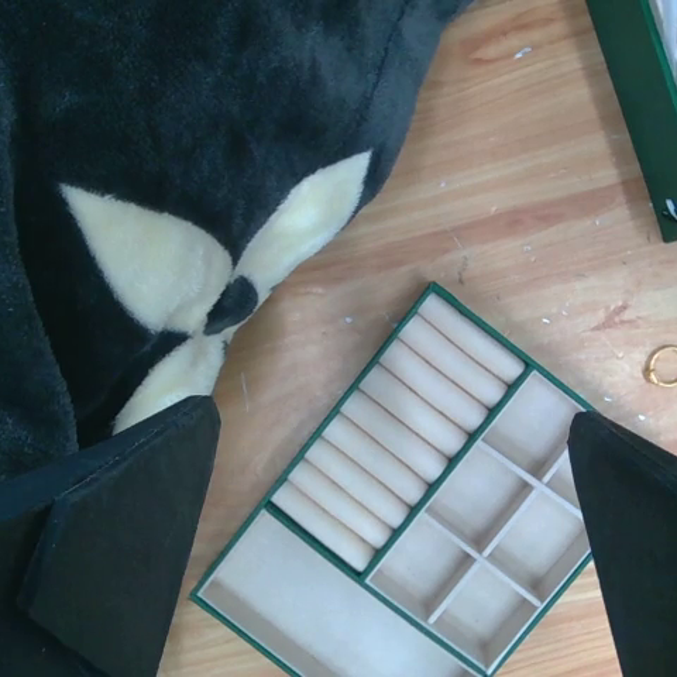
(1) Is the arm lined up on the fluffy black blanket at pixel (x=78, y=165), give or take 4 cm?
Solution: no
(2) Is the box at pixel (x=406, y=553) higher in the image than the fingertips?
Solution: No.
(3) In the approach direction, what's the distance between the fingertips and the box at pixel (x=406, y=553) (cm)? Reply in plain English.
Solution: The approach depth from the fingertips to the box at pixel (x=406, y=553) is about 4.5 cm.
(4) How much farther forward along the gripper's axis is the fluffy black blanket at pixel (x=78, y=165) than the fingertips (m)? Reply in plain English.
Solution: Only counting the approach direction, the fluffy black blanket at pixel (x=78, y=165) is forward of the fingertip plane by 0.067 m.
